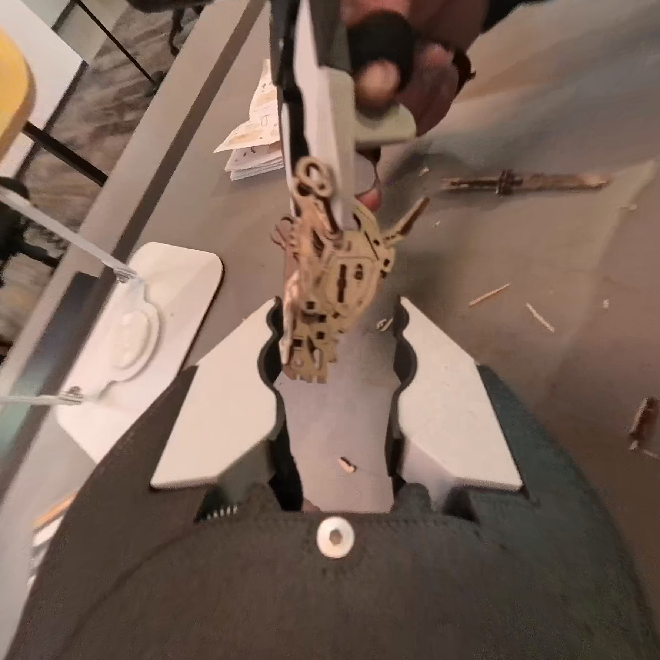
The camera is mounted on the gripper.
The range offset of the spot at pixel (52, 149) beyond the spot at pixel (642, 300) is 131.8 centimetres.
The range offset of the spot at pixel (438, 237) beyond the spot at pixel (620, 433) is 7.3 centimetres.
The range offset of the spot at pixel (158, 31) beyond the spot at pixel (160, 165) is 245.6 centimetres.
